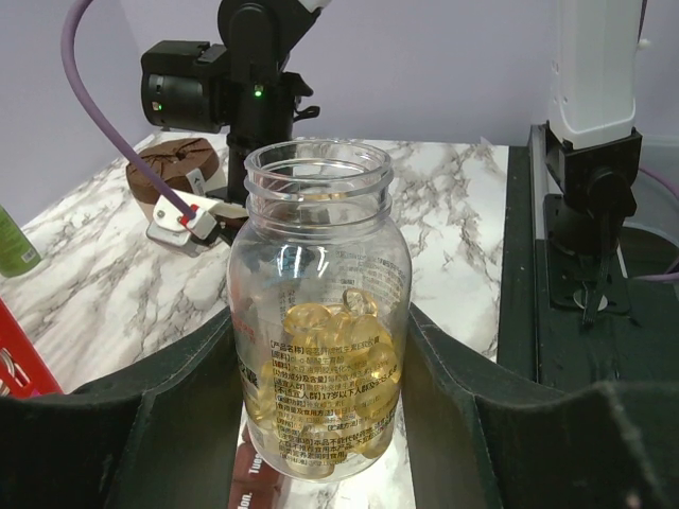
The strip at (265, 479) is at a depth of 29.7 cm.
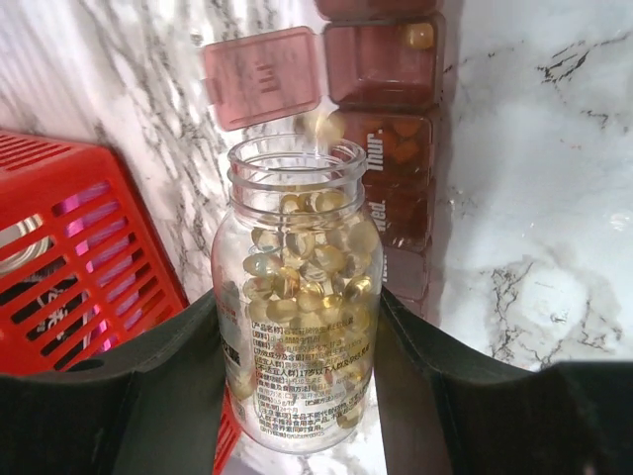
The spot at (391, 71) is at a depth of 13.0 cm.
